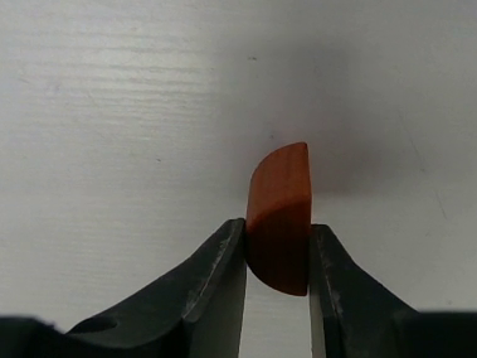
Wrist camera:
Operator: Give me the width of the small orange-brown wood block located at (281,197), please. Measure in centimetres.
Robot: about 1.7 centimetres
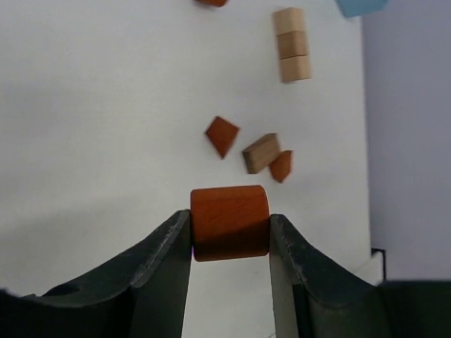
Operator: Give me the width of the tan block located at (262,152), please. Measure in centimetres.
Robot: about 3.1 centimetres
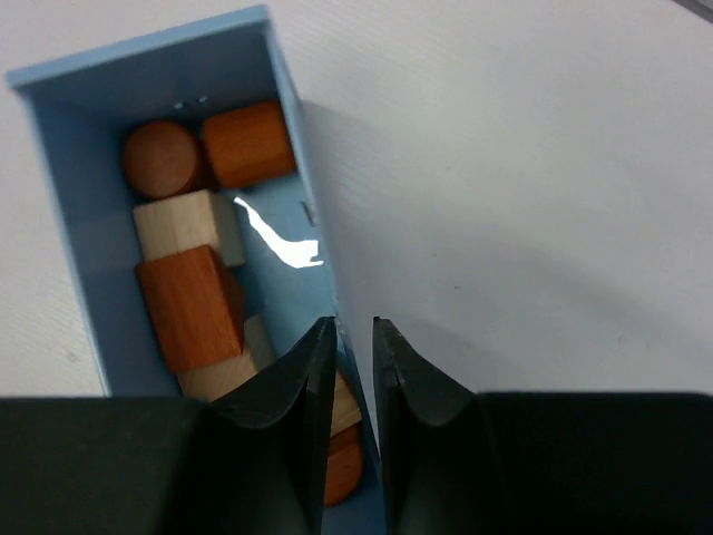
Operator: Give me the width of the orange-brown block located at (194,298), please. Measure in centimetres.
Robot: about 3.6 centimetres
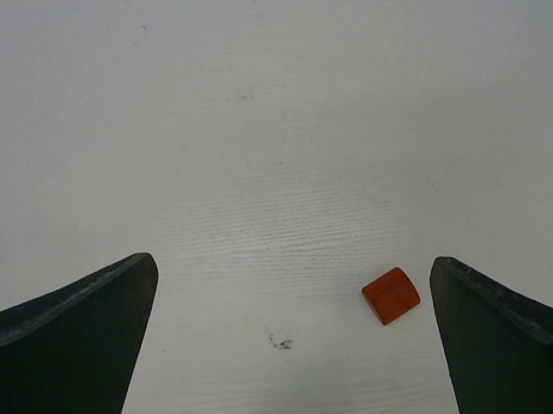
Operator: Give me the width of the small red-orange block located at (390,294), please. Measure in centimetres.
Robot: about 3.0 centimetres
